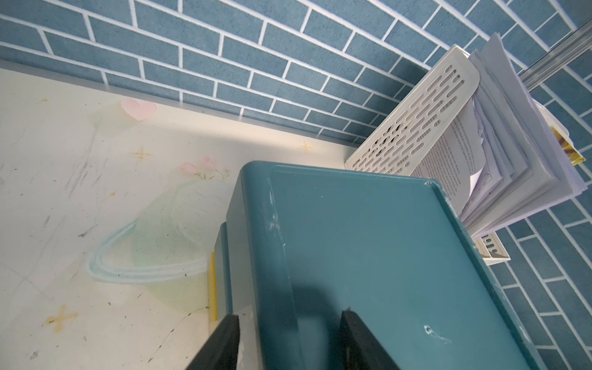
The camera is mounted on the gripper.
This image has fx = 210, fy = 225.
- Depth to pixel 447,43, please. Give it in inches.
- It's about 16.1 in away.
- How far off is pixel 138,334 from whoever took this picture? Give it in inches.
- Pixel 138,334 sits about 9.3 in away.
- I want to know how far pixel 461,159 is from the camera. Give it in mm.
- That's 294 mm.
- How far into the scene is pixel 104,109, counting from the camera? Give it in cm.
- Somewhere near 34.4 cm.
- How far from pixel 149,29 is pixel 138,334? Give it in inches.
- I'd say 16.2 in.
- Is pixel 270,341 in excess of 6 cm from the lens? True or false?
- true
